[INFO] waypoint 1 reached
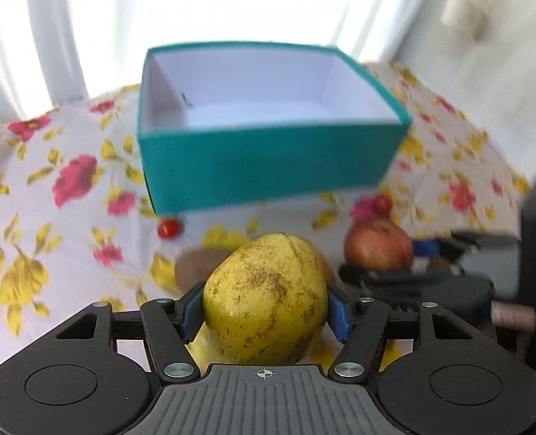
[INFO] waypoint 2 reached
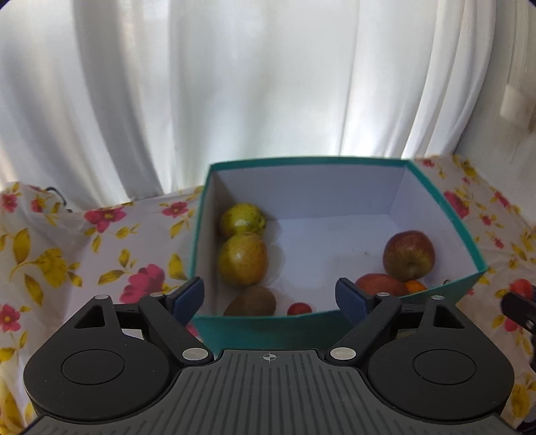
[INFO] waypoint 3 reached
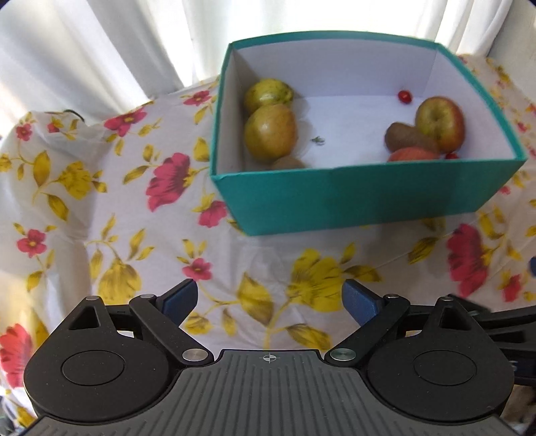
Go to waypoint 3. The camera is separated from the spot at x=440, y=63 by 23 centimeters.
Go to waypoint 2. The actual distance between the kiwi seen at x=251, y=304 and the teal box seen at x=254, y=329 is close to 7 centimeters.
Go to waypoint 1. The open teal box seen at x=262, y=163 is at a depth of 27 centimeters.
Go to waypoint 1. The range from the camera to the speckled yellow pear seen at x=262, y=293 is 11 centimeters.
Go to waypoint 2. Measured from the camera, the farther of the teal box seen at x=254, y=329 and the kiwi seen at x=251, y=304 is the kiwi.
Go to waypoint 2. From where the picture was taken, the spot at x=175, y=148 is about 37 centimeters away.
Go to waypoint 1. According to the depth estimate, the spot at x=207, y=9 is 39 centimeters from the camera.
